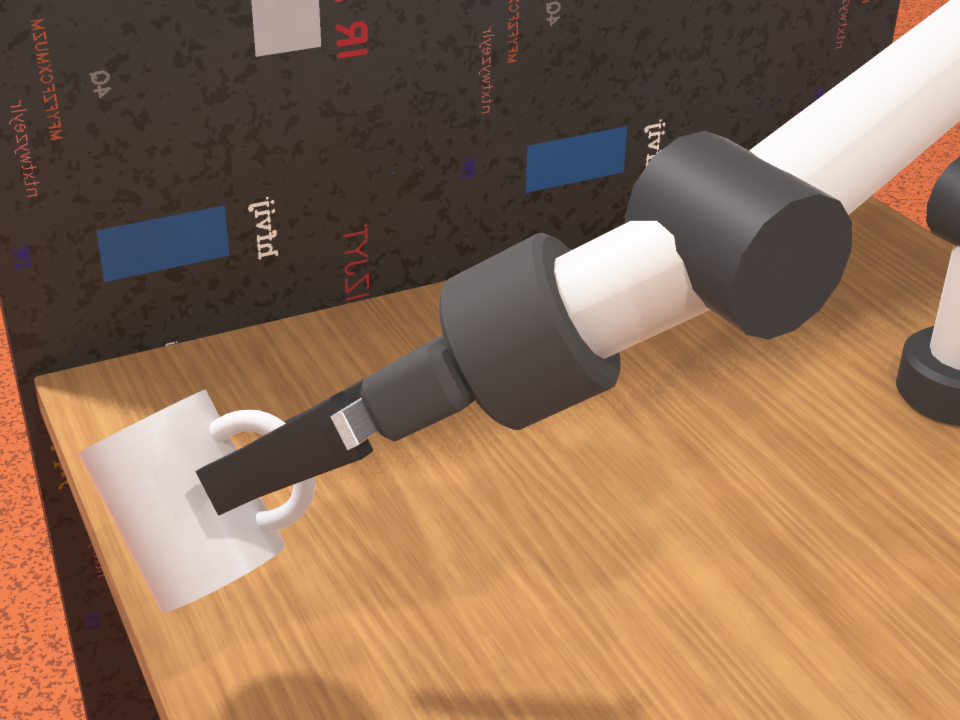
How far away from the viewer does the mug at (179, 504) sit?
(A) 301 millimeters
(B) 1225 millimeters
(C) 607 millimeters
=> C
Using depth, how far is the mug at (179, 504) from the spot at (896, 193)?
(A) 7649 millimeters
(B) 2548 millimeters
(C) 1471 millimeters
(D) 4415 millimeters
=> B
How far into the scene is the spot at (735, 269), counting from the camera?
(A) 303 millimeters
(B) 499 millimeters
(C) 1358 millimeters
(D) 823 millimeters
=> B
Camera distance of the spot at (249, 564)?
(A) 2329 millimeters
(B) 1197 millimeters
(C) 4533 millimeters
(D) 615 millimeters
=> D
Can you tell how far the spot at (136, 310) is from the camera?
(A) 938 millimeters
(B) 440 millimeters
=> A
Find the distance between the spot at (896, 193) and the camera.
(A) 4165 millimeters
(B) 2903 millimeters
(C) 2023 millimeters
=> B
